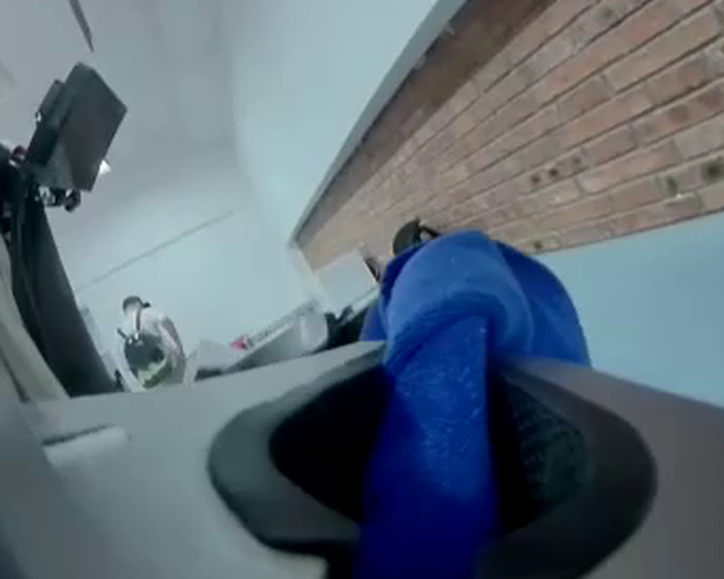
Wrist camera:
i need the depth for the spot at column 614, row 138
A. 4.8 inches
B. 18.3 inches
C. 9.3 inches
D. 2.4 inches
B

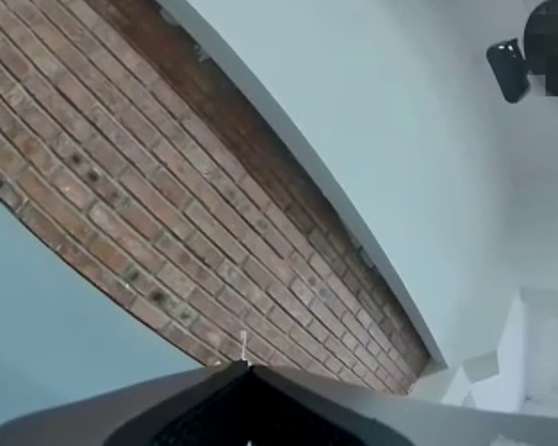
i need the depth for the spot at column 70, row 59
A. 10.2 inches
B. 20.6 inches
B

